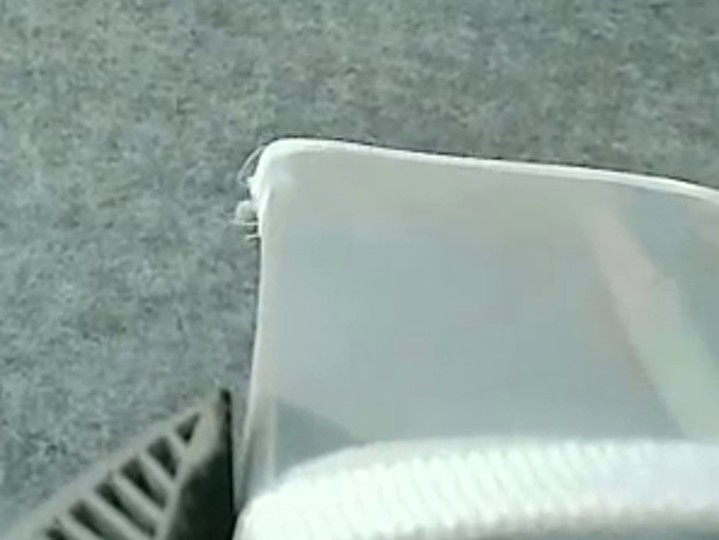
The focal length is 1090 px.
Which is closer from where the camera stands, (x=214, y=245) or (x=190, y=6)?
(x=214, y=245)

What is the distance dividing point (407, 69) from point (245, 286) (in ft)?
0.285

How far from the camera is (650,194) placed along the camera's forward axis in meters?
0.280

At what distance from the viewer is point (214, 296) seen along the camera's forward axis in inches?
11.35

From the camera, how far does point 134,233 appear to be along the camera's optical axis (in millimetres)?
299

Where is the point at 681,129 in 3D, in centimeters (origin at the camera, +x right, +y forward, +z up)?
(9.2, 31.3, 4.0)

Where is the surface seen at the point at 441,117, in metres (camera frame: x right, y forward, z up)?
(0.024, 0.316, 0.044)

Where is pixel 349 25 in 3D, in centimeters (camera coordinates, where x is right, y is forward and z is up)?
(-0.3, 33.4, 7.5)

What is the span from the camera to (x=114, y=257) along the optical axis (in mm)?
295

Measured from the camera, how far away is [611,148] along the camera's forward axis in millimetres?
309

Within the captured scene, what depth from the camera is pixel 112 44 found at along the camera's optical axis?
13.10 inches

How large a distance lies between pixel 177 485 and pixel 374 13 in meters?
0.250

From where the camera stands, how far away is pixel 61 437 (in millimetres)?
270

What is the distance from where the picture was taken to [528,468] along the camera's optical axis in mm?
98

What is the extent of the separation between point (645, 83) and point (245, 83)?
11.8 centimetres

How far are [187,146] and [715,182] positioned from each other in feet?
0.489

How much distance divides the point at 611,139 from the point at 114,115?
144 mm

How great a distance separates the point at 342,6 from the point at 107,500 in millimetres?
253

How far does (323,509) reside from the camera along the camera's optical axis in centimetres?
9.8
